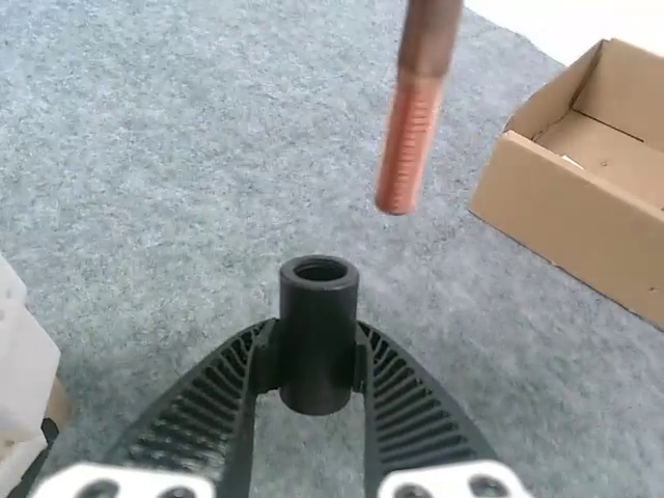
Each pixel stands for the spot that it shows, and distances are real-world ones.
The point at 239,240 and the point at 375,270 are 3.4 inches apart.
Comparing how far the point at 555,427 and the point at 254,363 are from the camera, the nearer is the point at 254,363.
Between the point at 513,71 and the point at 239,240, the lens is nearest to the point at 239,240.
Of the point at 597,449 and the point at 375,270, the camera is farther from the point at 375,270.
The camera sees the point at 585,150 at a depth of 15.0 inches.
